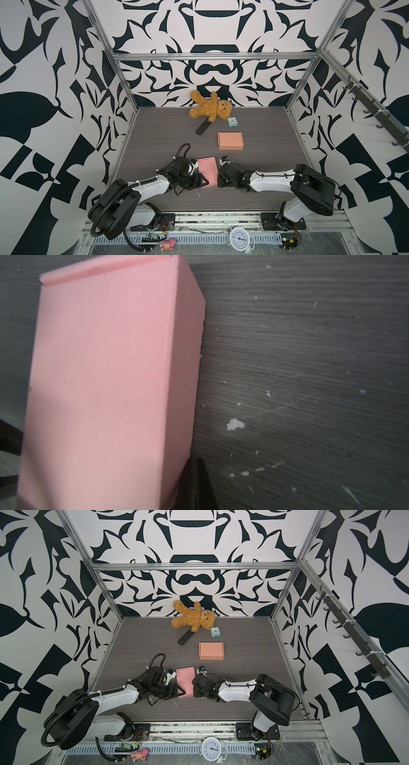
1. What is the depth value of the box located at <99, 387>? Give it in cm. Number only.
8.3
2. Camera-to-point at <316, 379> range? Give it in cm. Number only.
8.1
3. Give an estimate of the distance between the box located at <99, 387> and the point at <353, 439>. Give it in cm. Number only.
14.1
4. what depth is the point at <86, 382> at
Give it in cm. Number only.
8.6
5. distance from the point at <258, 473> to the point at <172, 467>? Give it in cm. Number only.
5.3
